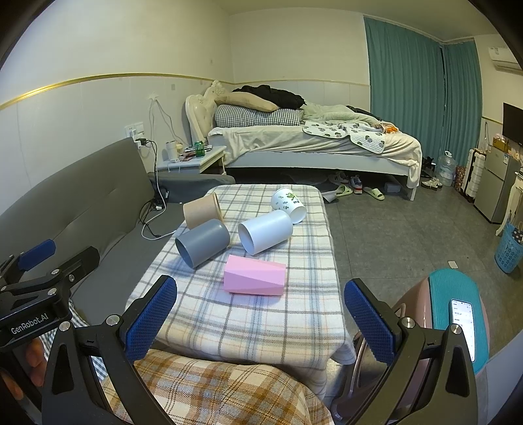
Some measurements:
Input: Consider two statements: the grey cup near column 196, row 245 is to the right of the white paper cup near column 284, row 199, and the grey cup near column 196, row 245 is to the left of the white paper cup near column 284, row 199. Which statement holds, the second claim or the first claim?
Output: the second claim
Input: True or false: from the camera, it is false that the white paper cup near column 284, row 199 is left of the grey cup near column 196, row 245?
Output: true
